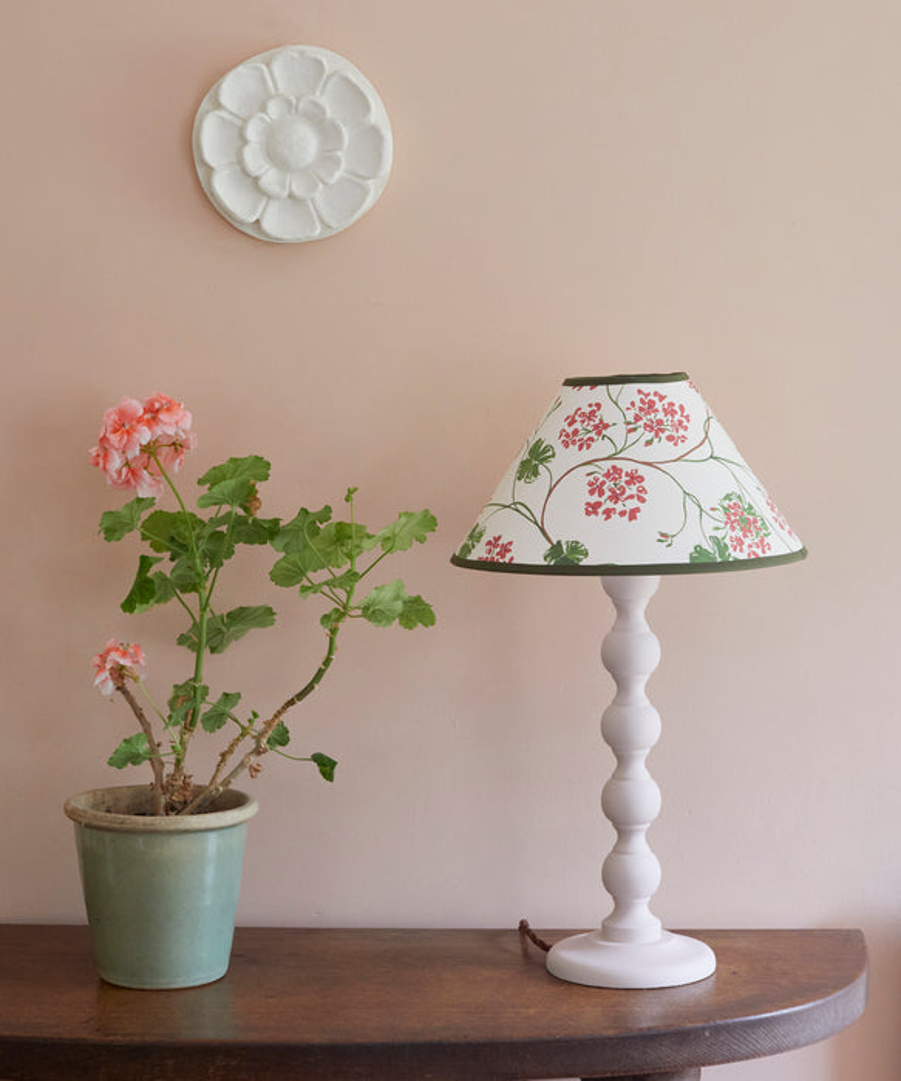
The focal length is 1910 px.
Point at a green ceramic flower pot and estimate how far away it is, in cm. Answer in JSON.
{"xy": [159, 885], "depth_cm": 160.6}
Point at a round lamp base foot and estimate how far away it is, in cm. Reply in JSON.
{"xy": [631, 961], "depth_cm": 162.7}
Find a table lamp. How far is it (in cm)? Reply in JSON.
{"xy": [628, 535], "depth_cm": 156.5}
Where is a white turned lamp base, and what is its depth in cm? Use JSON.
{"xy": [631, 819], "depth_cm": 166.7}
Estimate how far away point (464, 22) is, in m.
1.804
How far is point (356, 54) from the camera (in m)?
1.803
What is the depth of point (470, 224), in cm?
181.2
